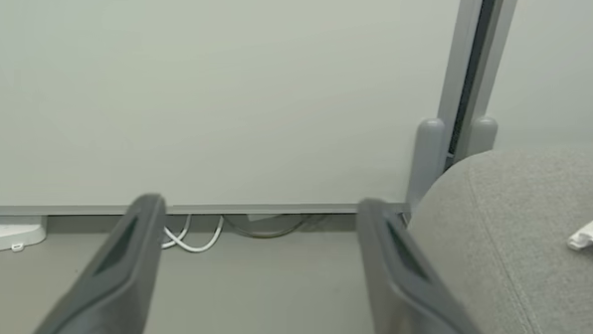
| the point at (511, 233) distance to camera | 0.377 metres. |
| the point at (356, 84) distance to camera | 0.710 metres. |
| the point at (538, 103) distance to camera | 0.739 metres. |
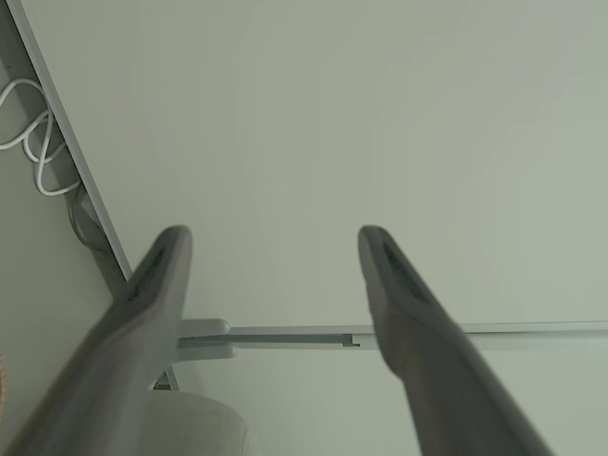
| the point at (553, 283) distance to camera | 0.807 metres. |
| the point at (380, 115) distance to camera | 0.645 metres. |
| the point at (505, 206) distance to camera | 0.723 metres. |
